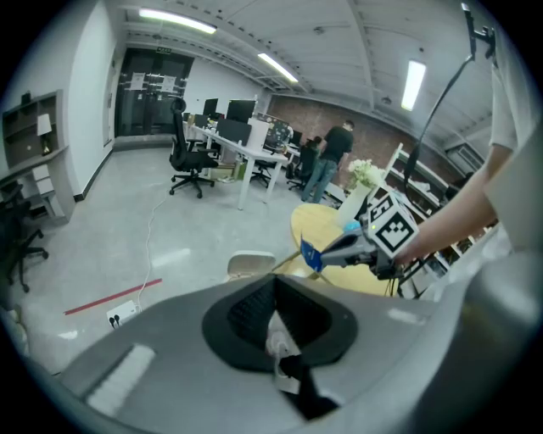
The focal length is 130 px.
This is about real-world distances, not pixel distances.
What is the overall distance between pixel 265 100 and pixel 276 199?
4468 mm

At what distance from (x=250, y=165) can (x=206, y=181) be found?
867mm

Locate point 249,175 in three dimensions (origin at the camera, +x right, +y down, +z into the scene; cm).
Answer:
(-25.9, -40.2, 139.3)

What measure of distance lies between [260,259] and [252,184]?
212.9 centimetres

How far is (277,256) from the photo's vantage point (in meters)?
1.242

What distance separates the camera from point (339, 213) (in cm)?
61.1

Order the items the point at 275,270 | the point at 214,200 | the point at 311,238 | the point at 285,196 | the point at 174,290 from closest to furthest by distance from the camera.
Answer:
the point at 311,238
the point at 174,290
the point at 275,270
the point at 214,200
the point at 285,196

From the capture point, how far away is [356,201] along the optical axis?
55.1cm

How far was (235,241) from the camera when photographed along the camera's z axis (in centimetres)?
121.9

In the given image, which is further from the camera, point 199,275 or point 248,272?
point 199,275

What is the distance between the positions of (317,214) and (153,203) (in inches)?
66.65

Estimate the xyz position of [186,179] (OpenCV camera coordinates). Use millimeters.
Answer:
(-1172, -431, 1533)

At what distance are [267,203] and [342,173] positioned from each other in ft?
8.509

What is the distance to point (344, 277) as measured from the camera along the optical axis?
1.132ft

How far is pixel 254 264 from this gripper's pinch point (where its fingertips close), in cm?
43.0

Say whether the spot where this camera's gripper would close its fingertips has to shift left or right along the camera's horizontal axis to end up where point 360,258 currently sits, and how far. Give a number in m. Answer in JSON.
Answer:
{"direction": "right", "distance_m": 0.163}

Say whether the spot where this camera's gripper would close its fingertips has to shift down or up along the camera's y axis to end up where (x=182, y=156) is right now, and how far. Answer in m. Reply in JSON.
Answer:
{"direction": "up", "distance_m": 0.665}

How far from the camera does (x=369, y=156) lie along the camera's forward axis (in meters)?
2.740

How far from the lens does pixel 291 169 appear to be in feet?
11.560

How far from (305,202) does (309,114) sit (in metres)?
3.060

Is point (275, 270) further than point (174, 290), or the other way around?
point (275, 270)

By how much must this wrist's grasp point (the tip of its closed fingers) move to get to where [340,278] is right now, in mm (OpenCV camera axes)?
(201, 154, 228)

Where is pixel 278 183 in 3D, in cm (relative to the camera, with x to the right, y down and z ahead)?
(15.6, -65.3, 300.3)

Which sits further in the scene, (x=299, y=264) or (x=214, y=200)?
(x=214, y=200)

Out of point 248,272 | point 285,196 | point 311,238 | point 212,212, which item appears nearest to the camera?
point 311,238

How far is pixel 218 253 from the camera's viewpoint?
3.419 ft

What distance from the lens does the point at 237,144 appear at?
1357 millimetres
